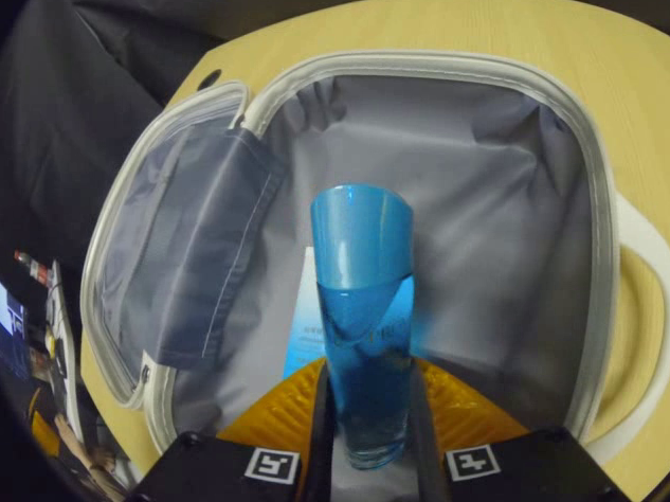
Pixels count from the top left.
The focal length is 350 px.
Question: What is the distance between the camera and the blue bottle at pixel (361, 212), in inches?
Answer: 4.6 in.

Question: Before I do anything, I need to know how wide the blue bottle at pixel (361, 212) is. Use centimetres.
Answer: 3.2 cm.

